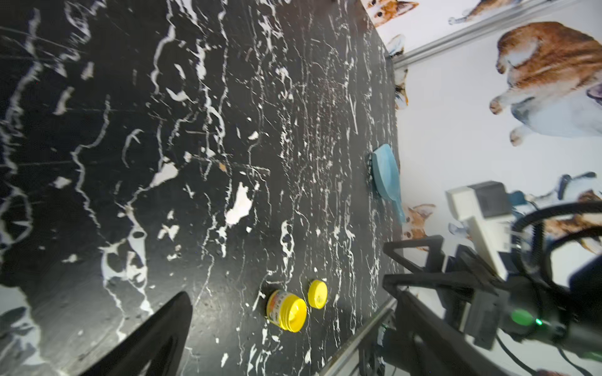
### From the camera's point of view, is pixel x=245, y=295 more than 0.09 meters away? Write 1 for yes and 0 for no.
1

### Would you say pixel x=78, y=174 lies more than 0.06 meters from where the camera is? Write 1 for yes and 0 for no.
1

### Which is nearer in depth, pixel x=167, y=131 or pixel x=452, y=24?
pixel x=167, y=131

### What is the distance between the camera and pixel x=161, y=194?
around 0.160 meters

